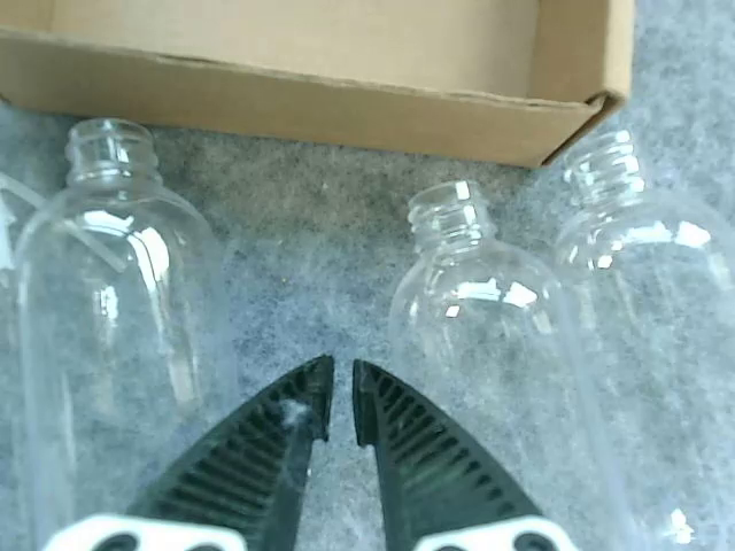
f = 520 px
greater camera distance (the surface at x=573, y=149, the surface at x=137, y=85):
The surface at x=573, y=149.
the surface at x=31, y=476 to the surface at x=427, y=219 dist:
5 inches.
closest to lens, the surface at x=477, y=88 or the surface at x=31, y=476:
The surface at x=31, y=476.
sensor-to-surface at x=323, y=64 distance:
6 inches.
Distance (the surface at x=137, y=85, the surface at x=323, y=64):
2 inches.
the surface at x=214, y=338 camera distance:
5 inches.
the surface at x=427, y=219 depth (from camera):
6 inches.
